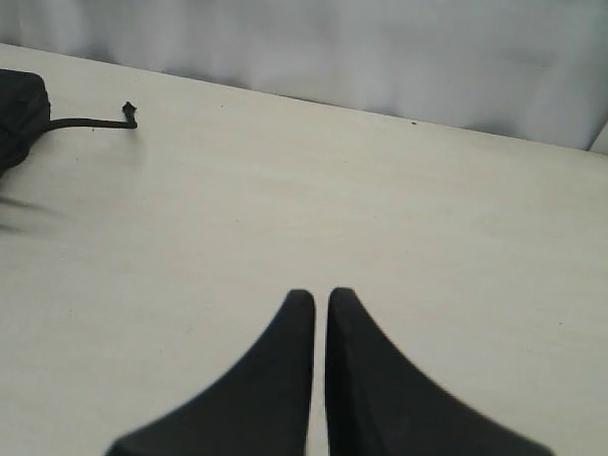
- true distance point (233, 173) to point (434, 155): 27.2 cm.
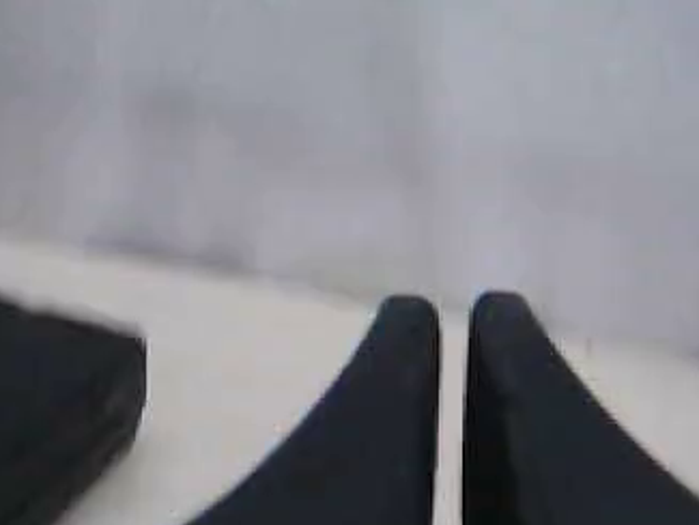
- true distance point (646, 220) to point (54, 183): 41.7 cm.
